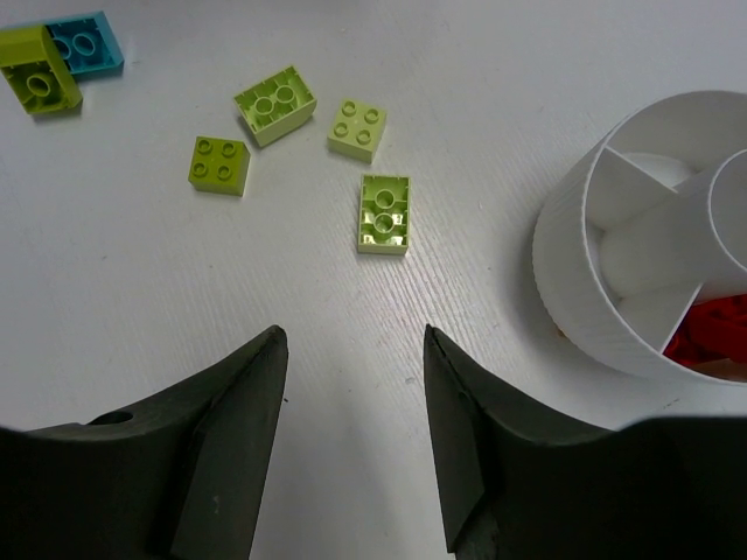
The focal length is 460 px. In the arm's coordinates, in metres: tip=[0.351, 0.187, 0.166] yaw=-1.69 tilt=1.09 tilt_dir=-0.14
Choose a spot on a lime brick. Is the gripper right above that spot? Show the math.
Lime brick: at (218, 168)
Spot straight below the gripper: (354, 359)
Gap right in the image ≈ -0.090 m
Gap up in the image ≈ 0.119 m
Image right, in the arm's axes = (cos(yaw), sin(yaw)) = (cos(-1.69), sin(-1.69)) = (-0.119, -0.993)
Image up, in the arm's axes = (-sin(yaw), cos(yaw)) = (0.993, -0.119)
Move = gap right × image right + gap up × image up = -0.090 × (-0.119, -0.993) + 0.119 × (0.993, -0.119) = (0.129, 0.075) m
Target = tip + move = (0.351, 0.187) + (0.129, 0.075) = (0.480, 0.262) m
Distance to move = √(0.129² + 0.075²) = 0.149 m
Lined up (within 0.02 m)? 0.149 ≥ 0.02, so no
